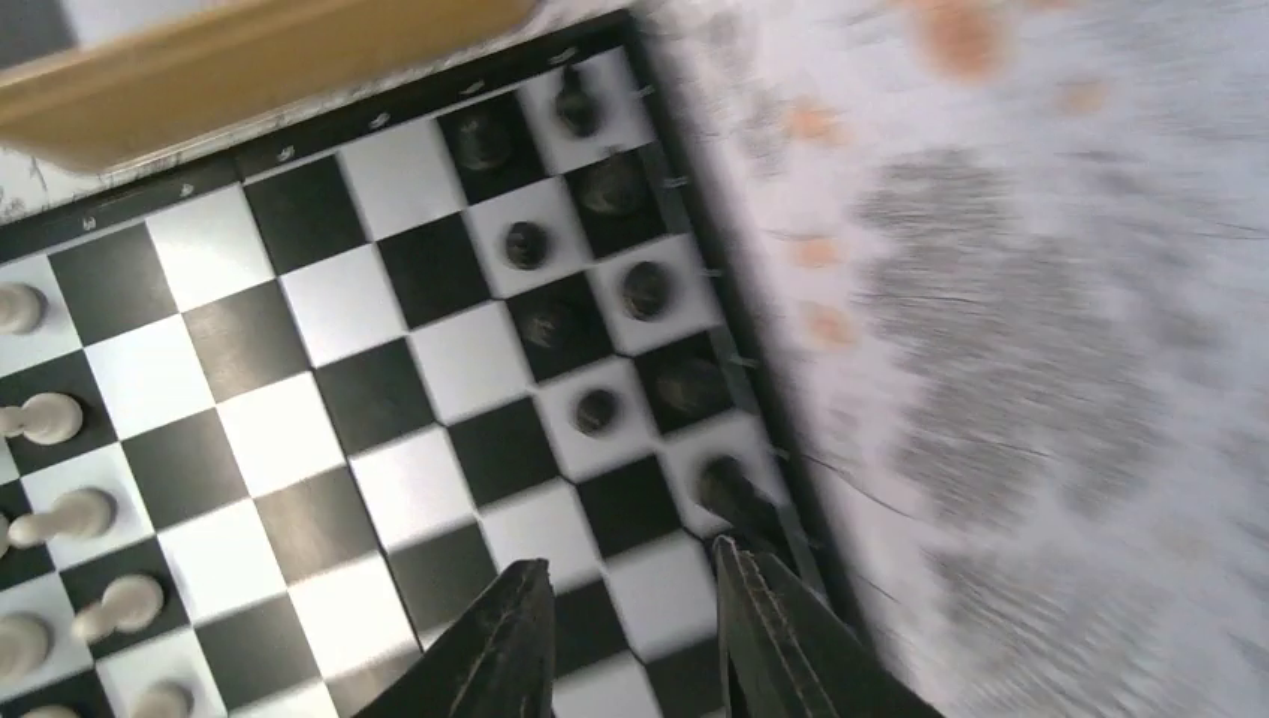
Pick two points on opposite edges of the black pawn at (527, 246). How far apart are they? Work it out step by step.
True size ≈ 1.5 cm
Opposite edges: (527, 222), (527, 269)
Size in the image = 269 − 222 = 47 px
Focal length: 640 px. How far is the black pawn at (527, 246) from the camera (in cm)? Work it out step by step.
Depth = focal length × true size ÷ size in the image = 640 × 1.5 ÷ 47 = 20.4 cm
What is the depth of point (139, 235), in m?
0.203
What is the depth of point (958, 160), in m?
0.240
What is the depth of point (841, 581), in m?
0.220
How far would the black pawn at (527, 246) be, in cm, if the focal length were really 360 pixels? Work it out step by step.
Depth = focal length × true size ÷ size in the image = 360 × 1.5 ÷ 47 = 11.5 cm
